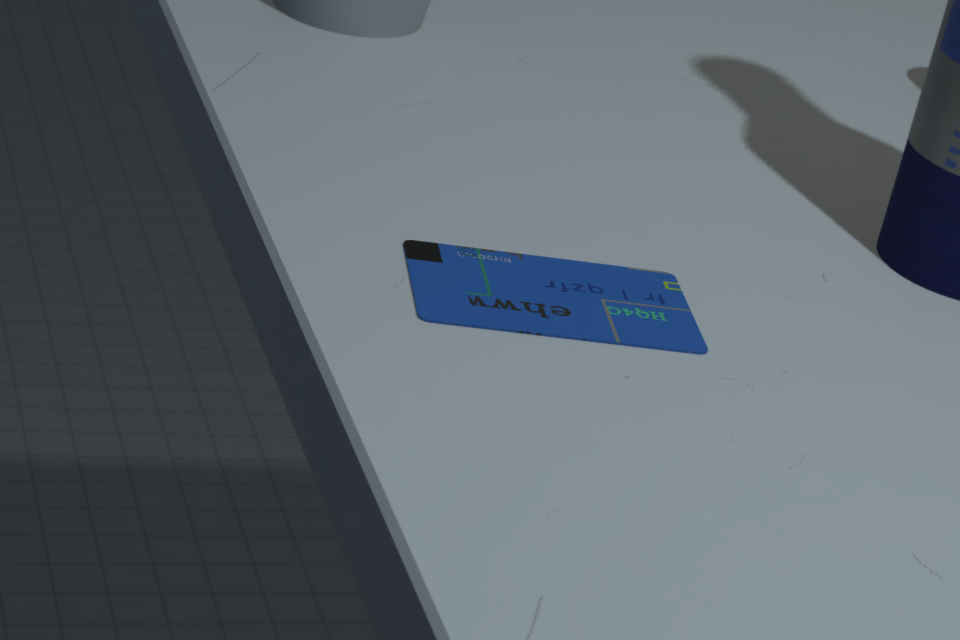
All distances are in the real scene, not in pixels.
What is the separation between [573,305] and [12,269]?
6.858ft

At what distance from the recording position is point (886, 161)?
81.1 centimetres

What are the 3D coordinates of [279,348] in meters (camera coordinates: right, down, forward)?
(-0.057, 0.008, 0.622)

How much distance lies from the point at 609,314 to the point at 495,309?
1.41 inches

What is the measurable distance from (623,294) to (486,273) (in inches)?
1.66

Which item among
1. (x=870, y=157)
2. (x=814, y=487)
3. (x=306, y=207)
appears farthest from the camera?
(x=870, y=157)

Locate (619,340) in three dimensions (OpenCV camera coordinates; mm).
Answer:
(40, 6, 625)

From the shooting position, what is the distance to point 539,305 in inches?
25.04

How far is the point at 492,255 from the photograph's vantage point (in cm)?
66.2

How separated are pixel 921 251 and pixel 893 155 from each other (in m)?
0.122

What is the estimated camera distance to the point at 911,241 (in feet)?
2.319

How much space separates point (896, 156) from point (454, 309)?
0.861 ft

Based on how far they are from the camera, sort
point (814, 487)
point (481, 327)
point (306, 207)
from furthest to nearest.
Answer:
point (306, 207), point (481, 327), point (814, 487)

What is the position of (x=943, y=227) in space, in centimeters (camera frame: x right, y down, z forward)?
(14.9, -3.0, 69.7)

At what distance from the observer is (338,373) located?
0.576 m

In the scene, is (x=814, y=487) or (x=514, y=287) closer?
(x=814, y=487)

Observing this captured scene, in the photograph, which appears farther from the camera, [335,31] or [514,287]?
[335,31]

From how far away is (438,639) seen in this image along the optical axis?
1.562ft

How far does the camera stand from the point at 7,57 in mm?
3274

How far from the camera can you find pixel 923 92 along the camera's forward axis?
2.310 ft

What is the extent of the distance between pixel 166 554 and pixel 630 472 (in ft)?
5.380

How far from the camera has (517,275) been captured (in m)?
0.652
